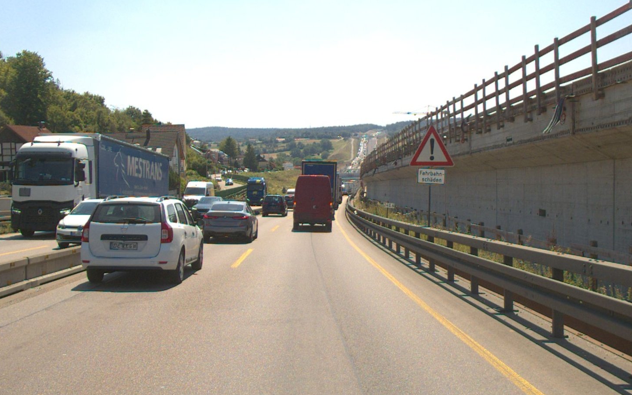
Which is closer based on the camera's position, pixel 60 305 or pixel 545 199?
pixel 60 305

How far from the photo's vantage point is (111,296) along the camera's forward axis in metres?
11.1

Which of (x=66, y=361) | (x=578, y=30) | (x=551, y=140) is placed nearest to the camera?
(x=66, y=361)

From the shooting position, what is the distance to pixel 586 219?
18659mm

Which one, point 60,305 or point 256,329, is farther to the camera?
point 60,305

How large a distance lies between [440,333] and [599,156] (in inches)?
426

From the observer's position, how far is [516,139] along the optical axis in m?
21.2

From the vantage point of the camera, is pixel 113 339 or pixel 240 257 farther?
pixel 240 257

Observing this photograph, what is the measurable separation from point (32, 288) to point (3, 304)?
162cm

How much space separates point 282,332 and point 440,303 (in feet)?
11.2

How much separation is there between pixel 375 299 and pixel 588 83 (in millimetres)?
7919

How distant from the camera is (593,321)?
6.67 meters

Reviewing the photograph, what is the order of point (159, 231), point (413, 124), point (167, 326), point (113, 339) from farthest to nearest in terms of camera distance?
point (413, 124)
point (159, 231)
point (167, 326)
point (113, 339)

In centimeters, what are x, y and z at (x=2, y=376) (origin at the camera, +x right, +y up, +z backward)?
(-273, -149, -610)

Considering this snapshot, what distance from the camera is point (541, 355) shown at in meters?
7.33

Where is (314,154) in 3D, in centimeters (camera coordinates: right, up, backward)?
(-7, 302, -5131)

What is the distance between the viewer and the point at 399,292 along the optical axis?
12.2m

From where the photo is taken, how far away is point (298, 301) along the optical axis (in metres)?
10.8

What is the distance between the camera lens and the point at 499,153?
23.6 m

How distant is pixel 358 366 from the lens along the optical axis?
6614 mm

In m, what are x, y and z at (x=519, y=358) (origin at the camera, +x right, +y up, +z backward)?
(2.05, -1.55, -7.12)

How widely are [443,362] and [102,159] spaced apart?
85.1 feet

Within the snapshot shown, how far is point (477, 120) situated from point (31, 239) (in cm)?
1714
